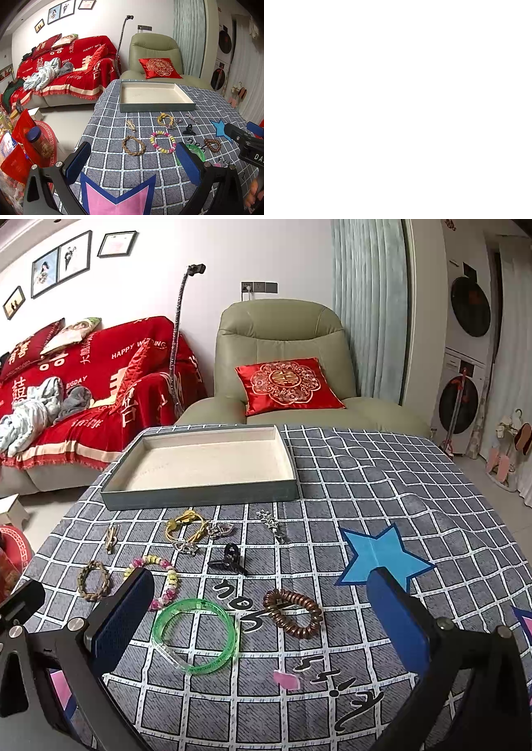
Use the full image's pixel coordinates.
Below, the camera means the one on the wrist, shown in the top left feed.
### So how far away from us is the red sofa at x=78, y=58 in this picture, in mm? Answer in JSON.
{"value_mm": 1242}

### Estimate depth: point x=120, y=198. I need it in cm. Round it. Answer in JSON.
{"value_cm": 13}

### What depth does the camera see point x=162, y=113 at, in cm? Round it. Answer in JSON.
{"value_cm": 32}

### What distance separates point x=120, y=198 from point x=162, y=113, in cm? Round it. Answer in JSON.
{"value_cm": 27}

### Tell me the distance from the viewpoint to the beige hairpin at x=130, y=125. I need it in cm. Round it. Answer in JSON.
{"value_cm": 29}

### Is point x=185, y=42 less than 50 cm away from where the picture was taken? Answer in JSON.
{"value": false}

